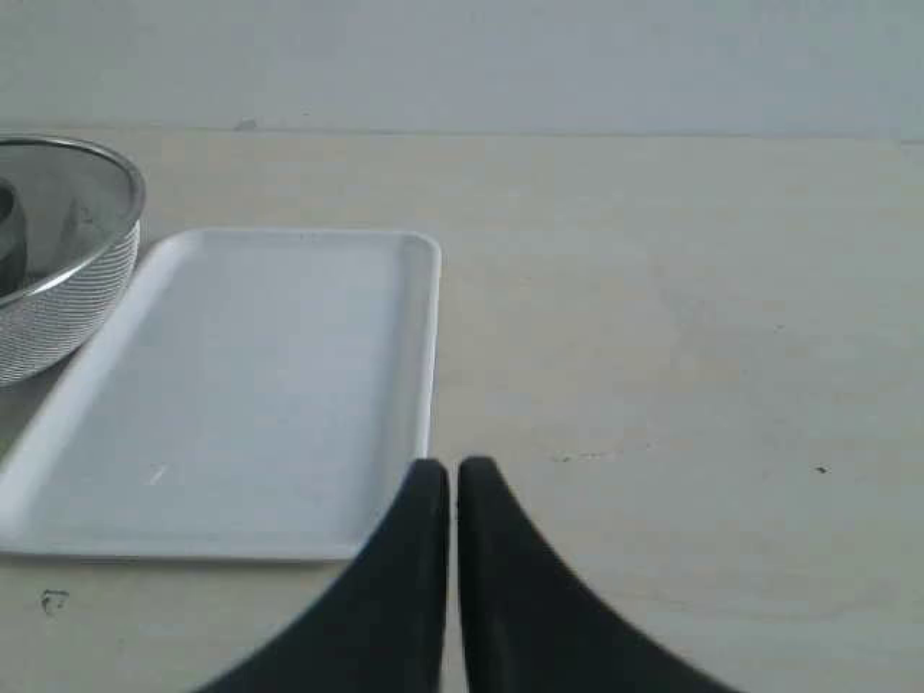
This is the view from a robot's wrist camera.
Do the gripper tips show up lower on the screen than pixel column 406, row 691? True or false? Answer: False.
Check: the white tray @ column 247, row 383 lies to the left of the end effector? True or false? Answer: True.
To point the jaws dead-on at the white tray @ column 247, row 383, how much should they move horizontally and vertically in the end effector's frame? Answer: 11.0cm left, 9.5cm down.
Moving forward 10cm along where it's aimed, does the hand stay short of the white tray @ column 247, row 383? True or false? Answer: True.
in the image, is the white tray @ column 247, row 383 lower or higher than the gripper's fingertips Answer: Higher.
